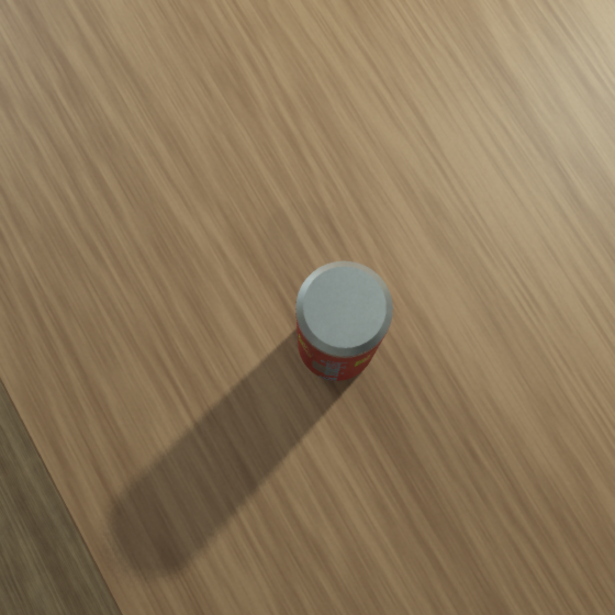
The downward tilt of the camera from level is 79 deg.
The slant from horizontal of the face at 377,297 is 1 deg.
